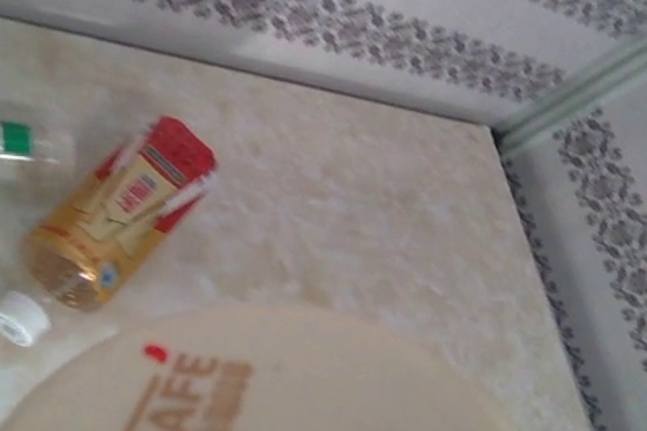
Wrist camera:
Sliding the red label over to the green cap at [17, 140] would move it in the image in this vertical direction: up.
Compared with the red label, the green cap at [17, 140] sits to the left in the photo.
